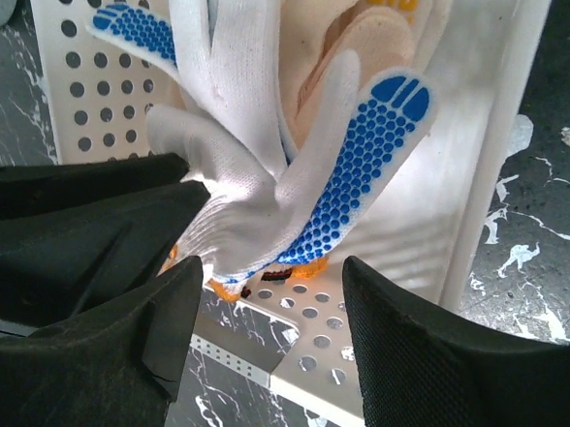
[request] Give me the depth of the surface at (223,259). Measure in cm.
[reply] It's 17.0 centimeters away.
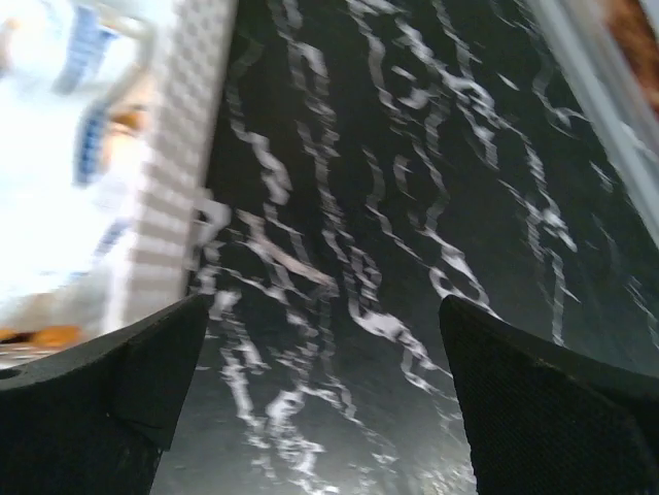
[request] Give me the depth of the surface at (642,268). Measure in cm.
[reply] It's 24.7 centimeters away.
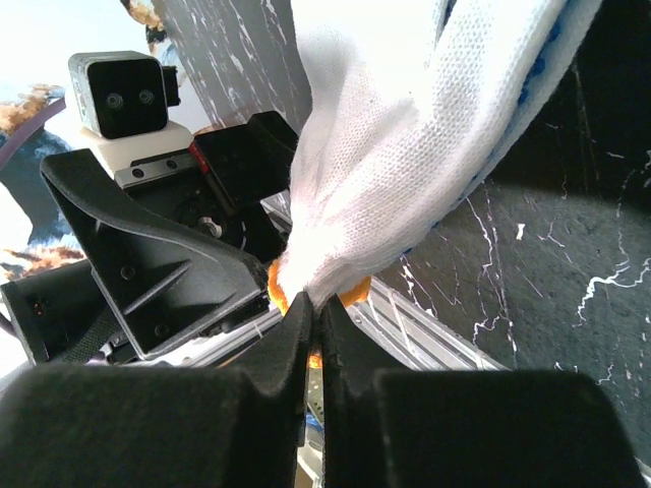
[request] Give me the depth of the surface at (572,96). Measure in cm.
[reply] It's 9.9 centimeters away.
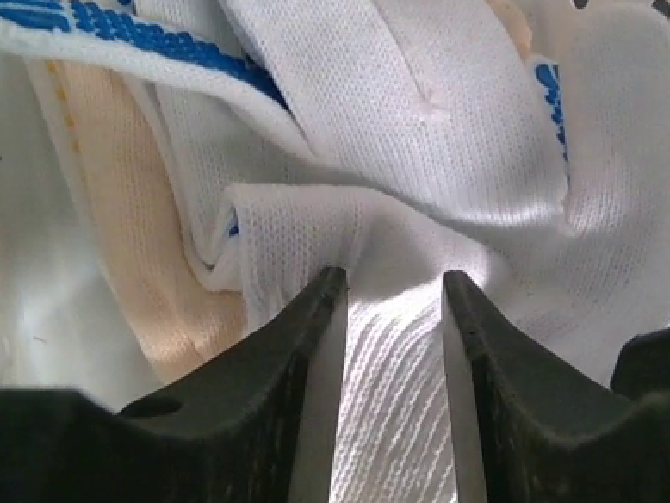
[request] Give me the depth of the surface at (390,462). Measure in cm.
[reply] It's 15.5 centimeters away.
